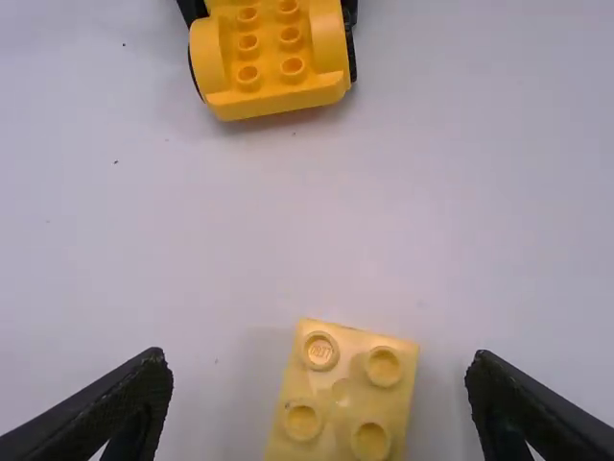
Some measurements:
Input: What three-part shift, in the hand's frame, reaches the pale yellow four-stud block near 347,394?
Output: 0.7 cm right, 0.2 cm down and 0.6 cm back to reach the pale yellow four-stud block near 347,394.
